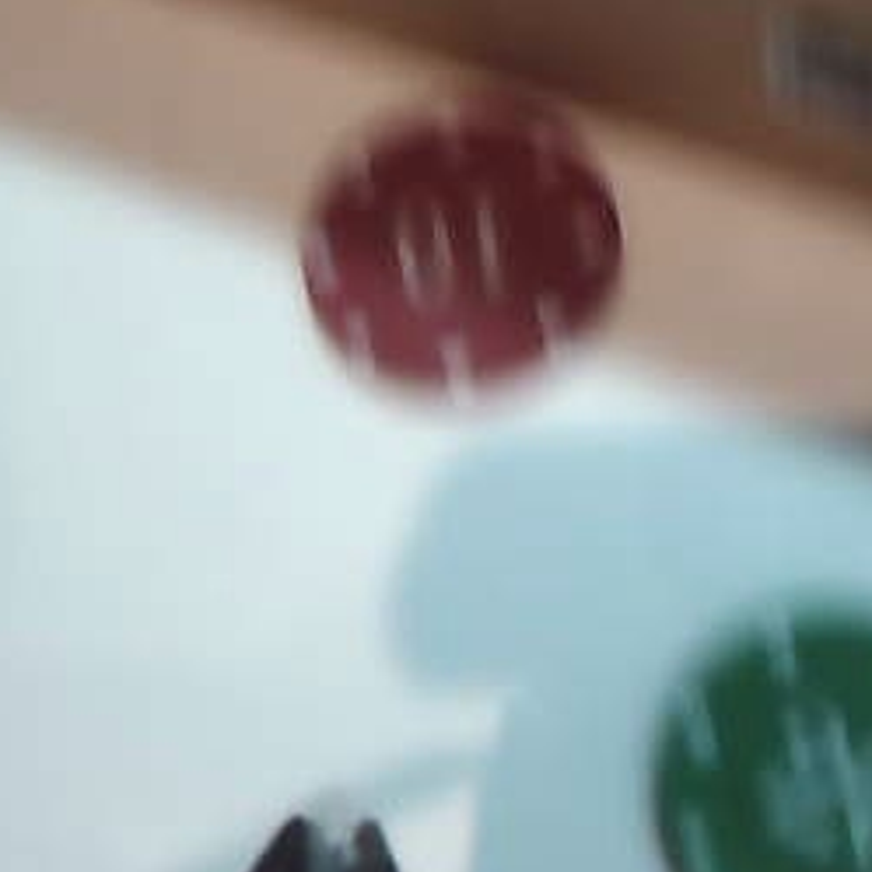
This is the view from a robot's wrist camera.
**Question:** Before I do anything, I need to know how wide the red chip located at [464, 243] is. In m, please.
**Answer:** Around 0.038 m, I'd say.

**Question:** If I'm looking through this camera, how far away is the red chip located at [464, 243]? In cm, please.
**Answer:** Roughly 19.2 cm.

